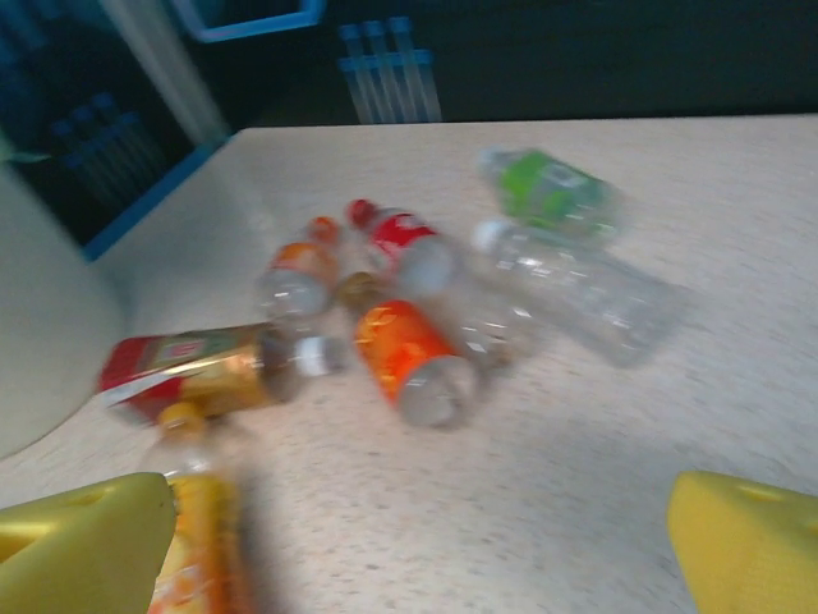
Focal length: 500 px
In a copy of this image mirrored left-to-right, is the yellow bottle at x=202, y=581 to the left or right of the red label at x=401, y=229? right
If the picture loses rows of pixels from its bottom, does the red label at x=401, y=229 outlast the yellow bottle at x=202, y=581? yes
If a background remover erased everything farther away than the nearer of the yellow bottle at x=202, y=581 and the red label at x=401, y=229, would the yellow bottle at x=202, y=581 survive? yes
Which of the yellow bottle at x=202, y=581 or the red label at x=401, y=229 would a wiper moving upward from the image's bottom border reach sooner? the yellow bottle
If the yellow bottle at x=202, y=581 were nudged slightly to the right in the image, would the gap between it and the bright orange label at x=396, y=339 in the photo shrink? yes
